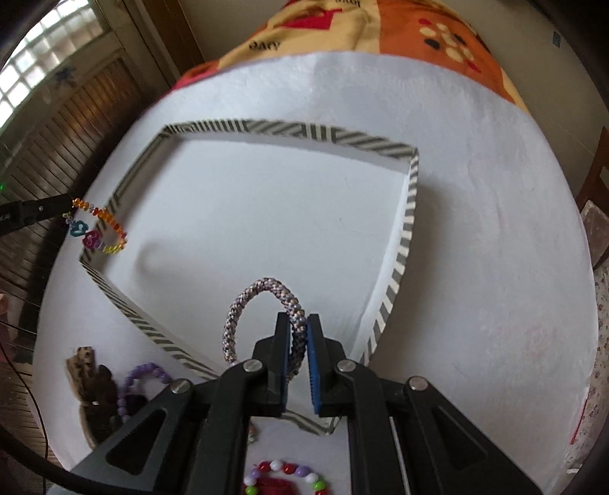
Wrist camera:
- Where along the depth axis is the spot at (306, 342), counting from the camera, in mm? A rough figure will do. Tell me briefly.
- Close to 111 mm.
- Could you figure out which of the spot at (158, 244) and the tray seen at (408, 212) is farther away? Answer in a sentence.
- The spot at (158, 244) is deeper.
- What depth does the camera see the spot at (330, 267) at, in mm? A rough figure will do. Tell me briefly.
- Looks like 179 mm.
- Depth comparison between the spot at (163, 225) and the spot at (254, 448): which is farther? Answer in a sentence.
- The spot at (163, 225) is further away.
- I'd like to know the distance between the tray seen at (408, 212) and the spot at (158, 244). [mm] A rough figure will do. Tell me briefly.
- 240 mm or so.
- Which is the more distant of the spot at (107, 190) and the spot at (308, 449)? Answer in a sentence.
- The spot at (107, 190) is the farther one.
